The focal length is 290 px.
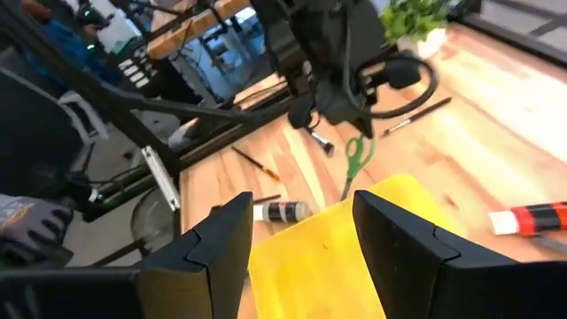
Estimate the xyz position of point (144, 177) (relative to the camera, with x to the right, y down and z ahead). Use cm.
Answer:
(-35.2, 5.3, 73.8)

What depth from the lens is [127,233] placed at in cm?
198.6

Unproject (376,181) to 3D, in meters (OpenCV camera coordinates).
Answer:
(0.156, 0.040, 0.474)

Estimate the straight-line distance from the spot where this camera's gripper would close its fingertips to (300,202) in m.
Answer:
0.366

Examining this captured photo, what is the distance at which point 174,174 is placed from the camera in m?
0.702

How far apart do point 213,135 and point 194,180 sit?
0.124m

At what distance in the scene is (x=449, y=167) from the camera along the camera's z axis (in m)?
0.437

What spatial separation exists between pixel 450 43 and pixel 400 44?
10.4cm

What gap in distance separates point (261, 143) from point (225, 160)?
0.311 feet

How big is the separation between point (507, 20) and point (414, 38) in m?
1.812

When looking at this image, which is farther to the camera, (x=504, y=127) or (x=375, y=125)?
(x=375, y=125)

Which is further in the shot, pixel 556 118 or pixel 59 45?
pixel 59 45

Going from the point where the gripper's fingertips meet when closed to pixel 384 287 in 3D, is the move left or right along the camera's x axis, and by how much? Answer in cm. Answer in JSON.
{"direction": "right", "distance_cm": 2.1}

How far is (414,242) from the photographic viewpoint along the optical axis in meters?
0.071

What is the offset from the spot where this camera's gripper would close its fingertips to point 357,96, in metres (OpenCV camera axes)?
(0.077, -0.089, 0.226)

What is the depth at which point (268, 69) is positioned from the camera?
2.406 meters

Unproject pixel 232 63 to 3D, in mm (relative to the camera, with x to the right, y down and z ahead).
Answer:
(-483, -917, 2818)

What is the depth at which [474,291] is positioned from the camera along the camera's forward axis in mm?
53

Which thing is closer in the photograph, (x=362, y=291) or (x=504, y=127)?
(x=362, y=291)

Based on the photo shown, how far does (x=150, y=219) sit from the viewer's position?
118.4cm

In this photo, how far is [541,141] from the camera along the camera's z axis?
40.5 cm

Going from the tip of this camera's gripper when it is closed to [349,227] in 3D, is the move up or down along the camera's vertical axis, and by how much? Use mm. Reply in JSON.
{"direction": "down", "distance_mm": 88}

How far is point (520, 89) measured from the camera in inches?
18.44

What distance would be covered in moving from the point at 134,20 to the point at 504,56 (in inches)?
66.68

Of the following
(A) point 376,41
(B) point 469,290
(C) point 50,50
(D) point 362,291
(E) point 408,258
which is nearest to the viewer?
(B) point 469,290

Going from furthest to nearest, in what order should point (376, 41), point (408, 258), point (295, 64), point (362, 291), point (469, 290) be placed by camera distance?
1. point (295, 64)
2. point (362, 291)
3. point (376, 41)
4. point (408, 258)
5. point (469, 290)

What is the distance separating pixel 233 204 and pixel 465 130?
19.24 inches
